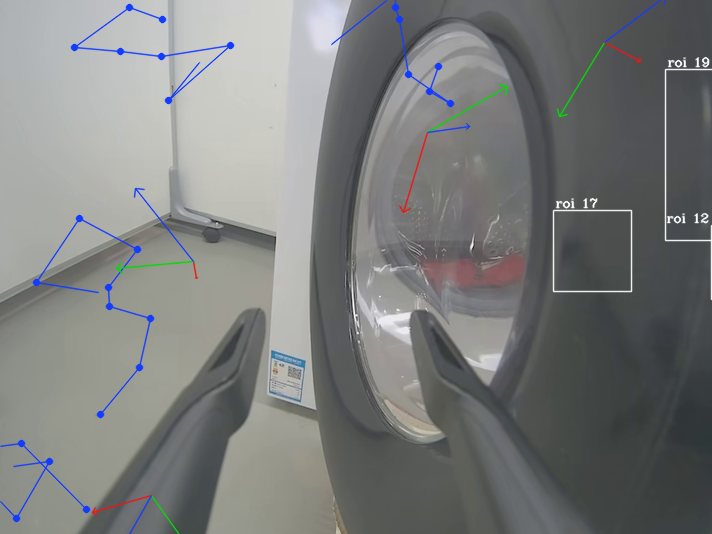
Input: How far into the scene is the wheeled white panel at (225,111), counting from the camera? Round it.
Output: 104cm or so.
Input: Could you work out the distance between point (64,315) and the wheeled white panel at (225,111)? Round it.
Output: That's roughly 68cm.
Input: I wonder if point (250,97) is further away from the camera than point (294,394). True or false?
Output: true
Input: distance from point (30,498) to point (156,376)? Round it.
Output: Best guess: 25cm.
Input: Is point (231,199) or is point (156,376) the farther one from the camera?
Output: That would be point (231,199).
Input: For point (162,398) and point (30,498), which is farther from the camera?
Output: Point (162,398) is deeper.
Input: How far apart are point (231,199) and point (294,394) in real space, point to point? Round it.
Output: 76cm
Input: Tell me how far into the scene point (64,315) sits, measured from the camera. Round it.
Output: I'd say 76cm.
